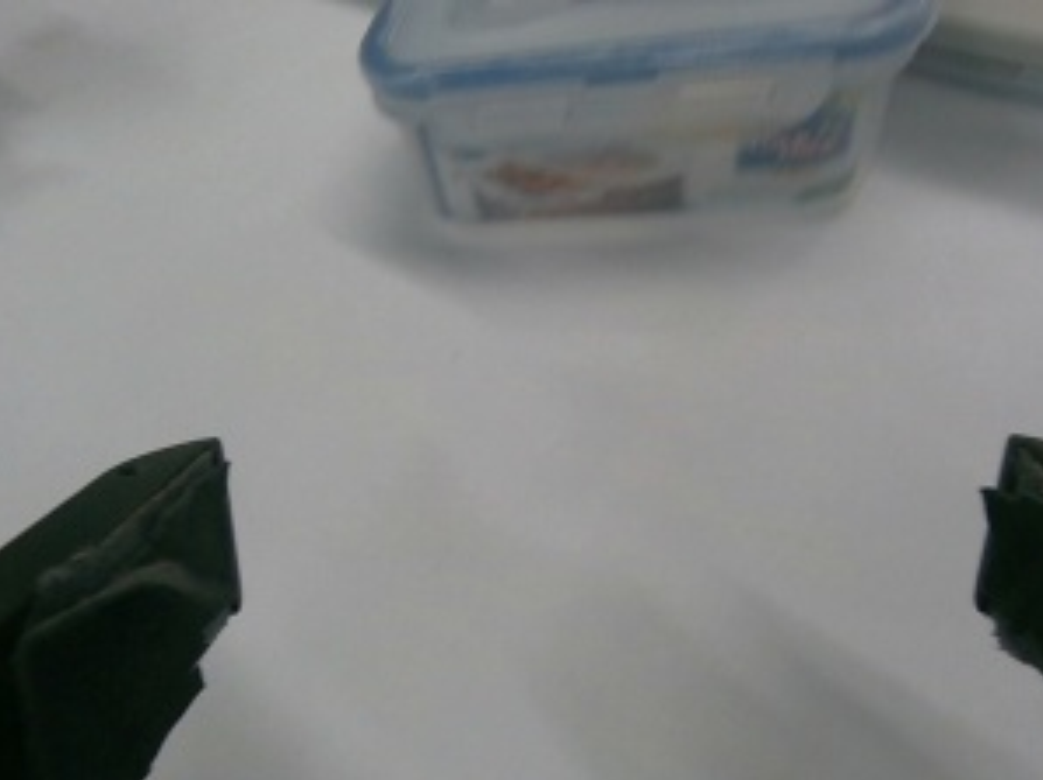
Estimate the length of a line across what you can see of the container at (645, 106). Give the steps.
True span ≈ 11.1 cm
Opposite edges: (393, 120), (880, 120)
Apparent span = 880 − 393 = 487 px
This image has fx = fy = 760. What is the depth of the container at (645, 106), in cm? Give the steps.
Depth = focal length × true span / apparent span = 760 × 11.1 / 487 = 17.3 cm
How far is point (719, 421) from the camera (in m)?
0.16
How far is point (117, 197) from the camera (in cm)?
25.4
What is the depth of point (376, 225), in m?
0.22
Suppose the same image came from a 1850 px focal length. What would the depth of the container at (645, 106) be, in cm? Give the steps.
Depth = focal length × true span / apparent span = 1850 × 11.1 / 487 = 42.2 cm
